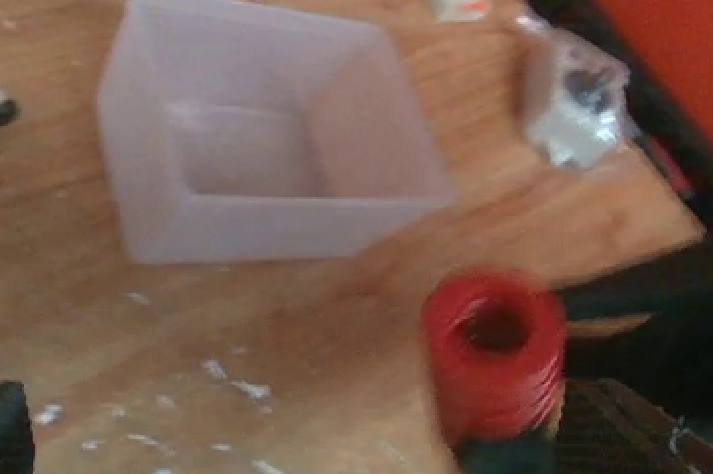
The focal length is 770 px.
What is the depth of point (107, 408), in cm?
29.8
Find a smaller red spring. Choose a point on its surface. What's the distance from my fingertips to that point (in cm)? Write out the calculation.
Where the fingertips would meet: at (292, 416), depth: about 9.5 cm
Smaller red spring: at (495, 329), depth: about 17.5 cm
Forward = object depth - fingertip depth = 17.5 - 9.5 = 8.0 cm
Right of the fingertips: about 4.7 cm
Down from the fingertips: about 0.8 cm
Distance = sqrt(forward^2 + right^2 + down^2) = sqrt(8.0^2 + 4.7^2 + 0.8^2) = 9.3 cm
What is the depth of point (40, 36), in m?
0.382
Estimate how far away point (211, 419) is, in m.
0.318
